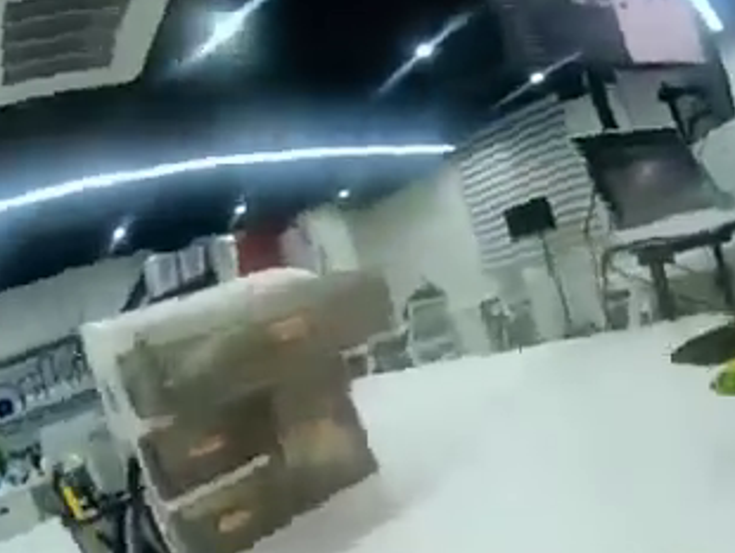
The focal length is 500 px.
how about the surface at [316, 535], is it farther than 50 centimetres from the camera
(A) No
(B) Yes
=> A
The surface at [541, 39] is it farther from camera than the surface at [160, 138]?
(A) Yes
(B) No
=> B
Depth of the surface at [344, 29] from the viewer?
(A) 315 centimetres
(B) 545 centimetres
(C) 943 centimetres
(D) 1631 centimetres
=> A
What's the camera's distance to the surface at [321, 243]?
(A) 602 centimetres
(B) 320 centimetres
(C) 170 centimetres
=> A
What's the range from the camera to the surface at [717, 167]?
(A) 372 centimetres
(B) 220 centimetres
(C) 131 centimetres
=> A
Work out how far the surface at [96, 295] is from the camera's viewpoint.
(A) 876 centimetres
(B) 487 centimetres
(C) 1574 centimetres
=> B
